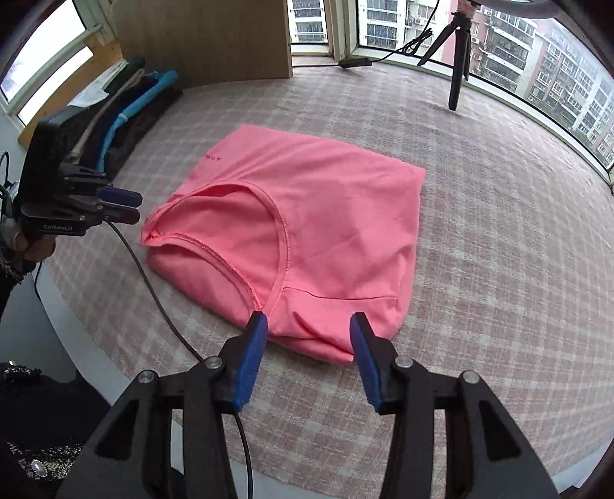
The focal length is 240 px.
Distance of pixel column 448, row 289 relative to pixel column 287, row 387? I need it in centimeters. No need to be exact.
Estimated: 17 cm.

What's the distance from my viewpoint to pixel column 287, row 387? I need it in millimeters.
Roughly 177 mm from the viewpoint.

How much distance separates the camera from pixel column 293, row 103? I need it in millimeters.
About 330 mm.

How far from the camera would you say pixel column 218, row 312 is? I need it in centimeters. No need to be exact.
It's 20 cm away.

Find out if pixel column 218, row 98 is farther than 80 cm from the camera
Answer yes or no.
no

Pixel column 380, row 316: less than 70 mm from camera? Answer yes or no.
no

